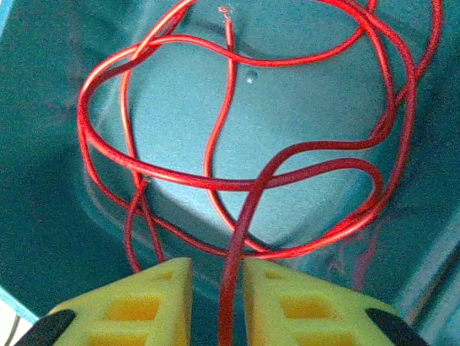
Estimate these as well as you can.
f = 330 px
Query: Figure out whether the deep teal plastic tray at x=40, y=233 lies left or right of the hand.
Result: Left
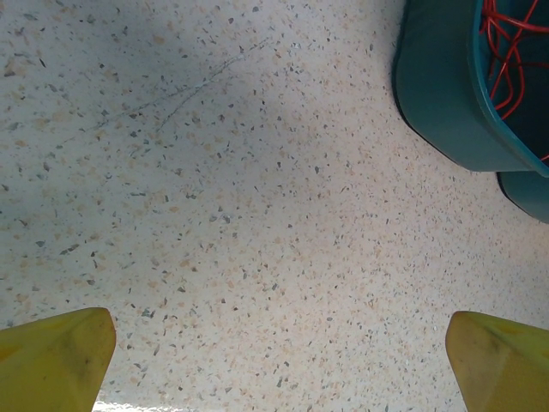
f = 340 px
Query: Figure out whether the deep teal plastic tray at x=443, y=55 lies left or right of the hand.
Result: Right
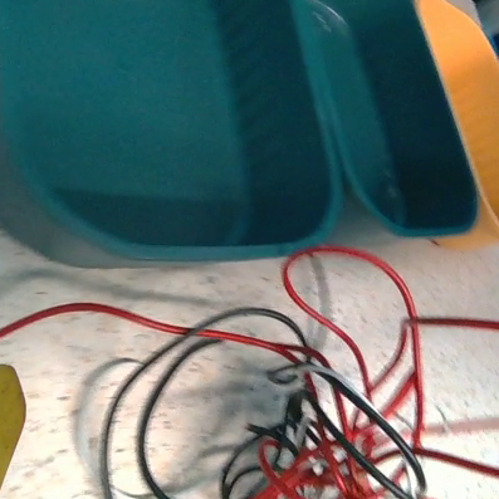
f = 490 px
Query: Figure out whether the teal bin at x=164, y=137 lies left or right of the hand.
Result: Left
